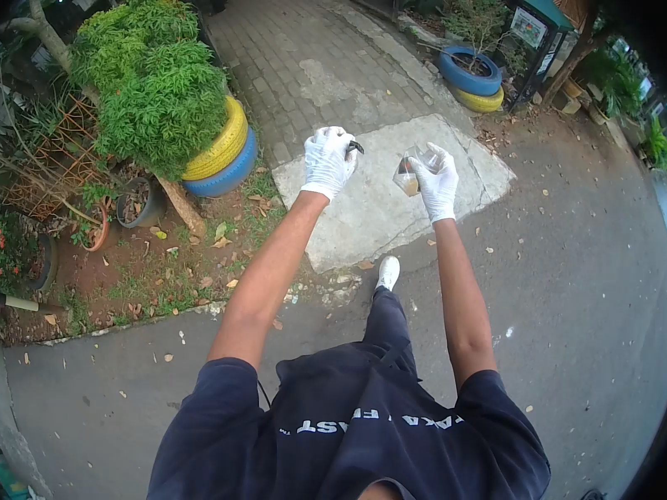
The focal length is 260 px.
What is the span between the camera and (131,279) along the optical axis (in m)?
1.492

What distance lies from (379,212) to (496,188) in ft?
3.543

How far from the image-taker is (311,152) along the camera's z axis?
1.563 feet

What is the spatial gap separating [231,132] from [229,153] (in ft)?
0.433

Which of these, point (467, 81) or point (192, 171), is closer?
point (192, 171)

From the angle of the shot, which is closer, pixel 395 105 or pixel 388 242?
pixel 388 242

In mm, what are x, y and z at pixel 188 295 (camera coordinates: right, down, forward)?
(-958, 300, 1486)

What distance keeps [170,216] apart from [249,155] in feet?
2.492

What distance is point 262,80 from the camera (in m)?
1.822

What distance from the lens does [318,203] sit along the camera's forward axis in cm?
45.6

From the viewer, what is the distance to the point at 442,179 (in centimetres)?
46.1

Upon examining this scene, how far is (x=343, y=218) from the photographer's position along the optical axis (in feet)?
5.270

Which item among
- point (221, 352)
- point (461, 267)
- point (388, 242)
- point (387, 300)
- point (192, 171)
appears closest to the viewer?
point (221, 352)

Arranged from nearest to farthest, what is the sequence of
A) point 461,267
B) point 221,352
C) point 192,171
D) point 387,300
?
point 221,352
point 461,267
point 387,300
point 192,171

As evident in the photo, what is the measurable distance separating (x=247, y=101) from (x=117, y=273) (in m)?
1.773

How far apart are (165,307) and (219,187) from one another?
910 mm

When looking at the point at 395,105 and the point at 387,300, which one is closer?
the point at 387,300

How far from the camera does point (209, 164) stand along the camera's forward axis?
1.337 meters

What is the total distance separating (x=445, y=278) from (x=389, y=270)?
3.206ft

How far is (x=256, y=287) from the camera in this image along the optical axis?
1.201 feet

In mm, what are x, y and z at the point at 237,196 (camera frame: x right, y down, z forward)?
(-646, -371, 1634)

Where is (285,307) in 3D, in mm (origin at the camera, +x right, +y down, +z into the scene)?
(-282, 340, 1470)

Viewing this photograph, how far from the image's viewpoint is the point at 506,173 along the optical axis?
5.838 ft
